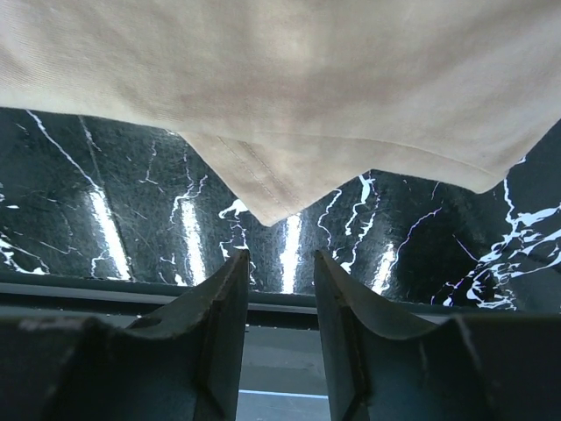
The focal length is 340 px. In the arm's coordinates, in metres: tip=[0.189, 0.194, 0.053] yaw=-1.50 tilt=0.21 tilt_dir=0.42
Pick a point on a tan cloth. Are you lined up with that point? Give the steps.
Tan cloth: at (299, 96)
Going straight down, the gripper lands at: (286, 200)
Gap right in the picture: about 0.006 m
Gap up in the picture: about 0.059 m
Picture right, in the arm's axes = (cos(yaw), sin(yaw)) = (cos(-1.50), sin(-1.50)) = (0.071, -0.997)
Picture up, in the arm's axes = (-sin(yaw), cos(yaw)) = (0.997, 0.071)
Move = gap right * picture right + gap up * picture up = 0.006 * (0.071, -0.997) + 0.059 * (0.997, 0.071) = (0.059, -0.002) m
Target = tip + move = (0.189, 0.194) + (0.059, -0.002) = (0.248, 0.192) m
Distance to move = sqrt(0.059^2 + (-0.002)^2) = 0.059 m
Lined up (within 0.02 m)? 0.059 >= 0.02, so no
